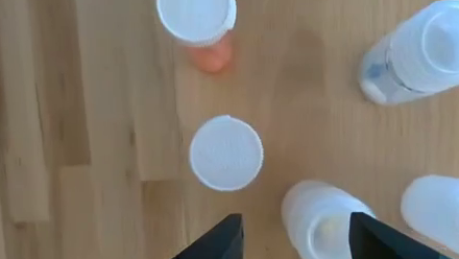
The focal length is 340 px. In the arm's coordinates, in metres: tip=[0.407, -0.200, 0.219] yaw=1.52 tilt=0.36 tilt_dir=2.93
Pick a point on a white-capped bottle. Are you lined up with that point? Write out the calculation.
White-capped bottle: pixel (317, 229)
Spot straight below the gripper: (282, 203)
Offset right in the image: about 0.010 m
Offset up in the image: about -0.005 m
Image right, in the arm's axes = (cos(yaw), sin(yaw)) = (cos(1.52), sin(1.52)) = (0.051, 0.999)
Image up, in the arm's axes = (-sin(yaw), cos(yaw)) = (-0.999, 0.051)
Move = offset right * image right + offset up * image up = 0.010 * (0.051, 0.999) + (-0.005) * (-0.999, 0.051) = (0.006, 0.010) m
Target = tip + move = (0.407, -0.200) + (0.006, 0.010) = (0.413, -0.190) m
Distance to move = sqrt(0.006^2 + 0.010^2) = 0.012 m
Lined up (within 0.02 m)? 0.012 < 0.02, so yes
